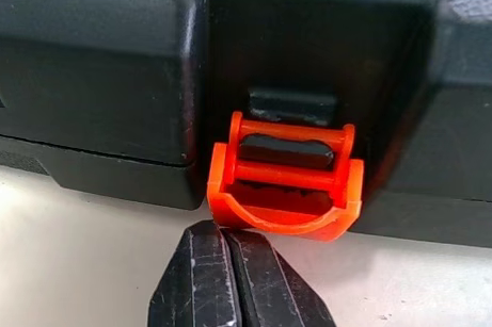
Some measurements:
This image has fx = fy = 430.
* **measured depth of the black tool case:** 7.2 cm.
* **measured depth of the orange latch:** 8.4 cm.
* **gripper opening for the orange latch:** 2.8 cm.
